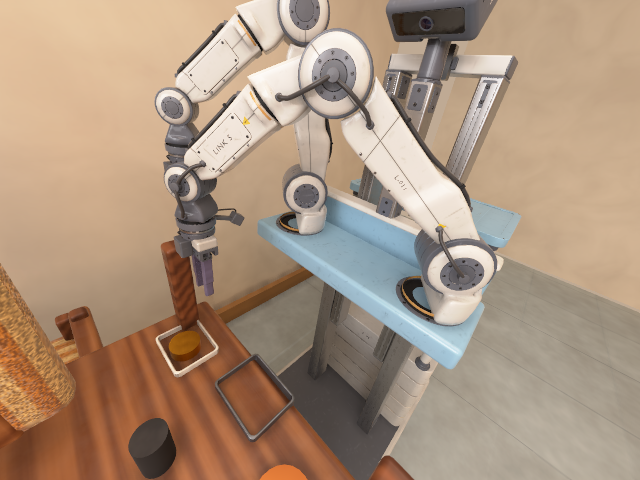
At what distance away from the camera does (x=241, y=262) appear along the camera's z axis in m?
1.62

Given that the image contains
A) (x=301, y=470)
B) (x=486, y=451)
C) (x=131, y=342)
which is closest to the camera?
(x=301, y=470)

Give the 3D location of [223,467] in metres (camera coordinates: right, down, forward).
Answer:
(-0.181, 0.426, 0.457)

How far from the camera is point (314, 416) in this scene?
1.04 meters

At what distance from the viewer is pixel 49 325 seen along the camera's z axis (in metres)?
0.99

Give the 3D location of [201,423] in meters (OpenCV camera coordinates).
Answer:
(-0.248, 0.384, 0.511)

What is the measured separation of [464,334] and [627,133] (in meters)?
3.29

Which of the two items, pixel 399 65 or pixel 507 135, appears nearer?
pixel 399 65

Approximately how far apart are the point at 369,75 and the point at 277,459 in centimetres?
66.7

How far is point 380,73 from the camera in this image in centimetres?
181.4

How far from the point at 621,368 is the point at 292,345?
238.7 centimetres

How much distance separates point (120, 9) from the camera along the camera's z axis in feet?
2.53

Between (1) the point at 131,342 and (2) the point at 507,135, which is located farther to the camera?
(2) the point at 507,135

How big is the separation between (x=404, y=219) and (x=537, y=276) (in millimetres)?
3140

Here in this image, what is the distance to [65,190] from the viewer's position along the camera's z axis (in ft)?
2.82

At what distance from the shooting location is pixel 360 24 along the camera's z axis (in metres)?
1.48

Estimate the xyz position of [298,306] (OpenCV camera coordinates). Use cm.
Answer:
(-16.4, 50.8, 186.1)

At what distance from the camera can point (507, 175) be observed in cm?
285.0

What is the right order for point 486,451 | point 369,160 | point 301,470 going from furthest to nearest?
point 486,451, point 301,470, point 369,160

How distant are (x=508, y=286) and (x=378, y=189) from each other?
2.58 m

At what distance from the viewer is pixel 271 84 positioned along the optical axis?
31.6cm

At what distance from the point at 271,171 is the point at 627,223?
3.37 m

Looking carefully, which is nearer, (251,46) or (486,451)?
(251,46)
